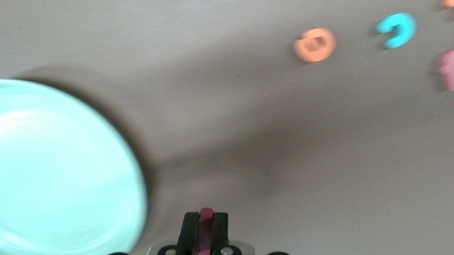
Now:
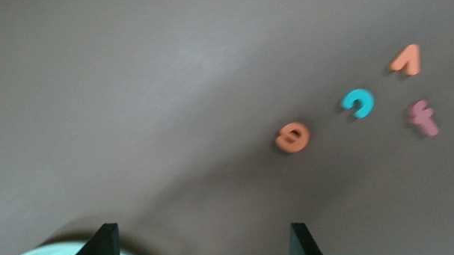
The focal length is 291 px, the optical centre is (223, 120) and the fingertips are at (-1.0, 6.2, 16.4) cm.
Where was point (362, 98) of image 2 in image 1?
[402, 25]
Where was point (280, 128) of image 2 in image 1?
[306, 30]
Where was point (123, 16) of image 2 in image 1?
out of view
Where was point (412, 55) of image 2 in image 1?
out of view
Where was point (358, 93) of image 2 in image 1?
[400, 19]
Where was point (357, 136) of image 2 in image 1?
[379, 67]
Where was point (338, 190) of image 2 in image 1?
[338, 117]
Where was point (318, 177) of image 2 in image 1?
[324, 98]
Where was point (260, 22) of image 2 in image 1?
out of view
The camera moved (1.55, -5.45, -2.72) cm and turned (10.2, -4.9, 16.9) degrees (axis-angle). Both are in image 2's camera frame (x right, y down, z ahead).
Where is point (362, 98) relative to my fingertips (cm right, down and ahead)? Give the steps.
Same point in image 1: (402, 25)
Lens distortion: small
With the camera's turn undone = (402, 25) rotated by (-10.2, 4.9, -16.9) degrees = (398, 25)
Parallax in y = 25 - 98 = -73 px
Pixels from centre = 25 - 120 = -95 px
Depth = (focal length × move down - pixels from centre × move ahead) / parallax = (291 × (-5.45) - (-95) × (-2.72)) / (-73) = (-1585.95 - 258.4) / (-73) = -1844.35 / (-73) = 25.3 cm
Right of the camera = (x - centre x) × depth / focal length = (362 - 223) × 25.3 / 291 = 12.1 cm
Down from the camera = (y - centre y) × depth / focal length = (98 - 120) × 25.3 / 291 = -1.9 cm
Offset = (right, down, depth) - fingertips = (12.1, -1.9, 25.3) - (-1.0, 6.2, 16.4) = (13.1, -8.1, 8.9) cm
Between the fingers? no
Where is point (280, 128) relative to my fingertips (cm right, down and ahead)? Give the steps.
Same point in image 1: (306, 30)
Lens distortion: small
With the camera's turn undone = (306, 30) rotated by (-10.2, 4.9, -16.9) degrees = (307, 59)
Parallax in y = 59 - 128 = -69 px
Pixels from centre = 59 - 120 = -61 px
Depth = (focal length × move down - pixels from centre × move ahead) / parallax = (291 × (-5.45) - (-61) × (-2.72)) / (-69) = (-1585.95 - 165.92) / (-69) = -1751.87 / (-69) = 25.4 cm
Right of the camera = (x - centre x) × depth / focal length = (280 - 223) × 25.4 / 291 = 5.0 cm
Down from the camera = (y - centre y) × depth / focal length = (128 - 120) × 25.4 / 291 = 0.7 cm
Offset = (right, down, depth) - fingertips = (5.0, 0.7, 25.4) - (-1.0, 6.2, 16.4) = (6.0, -5.5, 9.0) cm
Between the fingers? no
